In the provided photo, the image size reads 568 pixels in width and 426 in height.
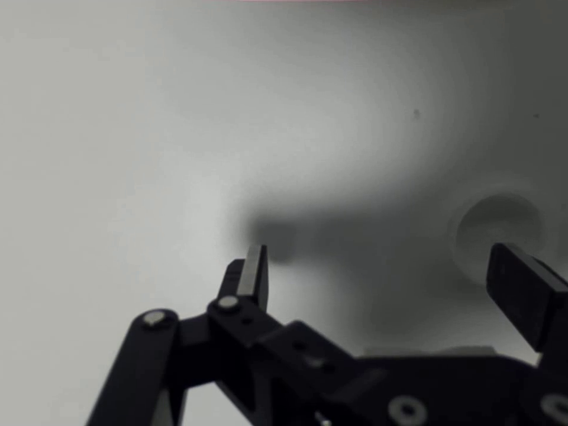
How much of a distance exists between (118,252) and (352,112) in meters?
0.12

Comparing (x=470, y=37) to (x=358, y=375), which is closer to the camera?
(x=358, y=375)

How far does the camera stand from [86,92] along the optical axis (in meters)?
0.17

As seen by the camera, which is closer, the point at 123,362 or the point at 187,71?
the point at 123,362

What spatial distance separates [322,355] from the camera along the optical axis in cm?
8.6

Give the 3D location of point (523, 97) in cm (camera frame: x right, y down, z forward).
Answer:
(9.1, -4.4, 15.1)

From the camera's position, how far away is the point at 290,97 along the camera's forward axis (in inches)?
6.32

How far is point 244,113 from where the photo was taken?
164 mm

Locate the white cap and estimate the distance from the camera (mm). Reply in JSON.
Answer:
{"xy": [500, 221], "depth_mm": 162}

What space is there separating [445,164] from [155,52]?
12.4cm

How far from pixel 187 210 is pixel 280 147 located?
0.05 meters

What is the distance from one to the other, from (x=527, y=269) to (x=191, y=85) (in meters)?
0.14

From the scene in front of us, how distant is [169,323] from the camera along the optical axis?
108 millimetres

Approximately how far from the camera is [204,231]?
0.582ft

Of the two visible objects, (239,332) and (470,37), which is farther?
(470,37)

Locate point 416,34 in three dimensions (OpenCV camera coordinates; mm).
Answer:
(50, -67, 150)

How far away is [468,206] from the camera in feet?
0.53

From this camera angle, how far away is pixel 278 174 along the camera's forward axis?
0.552 ft
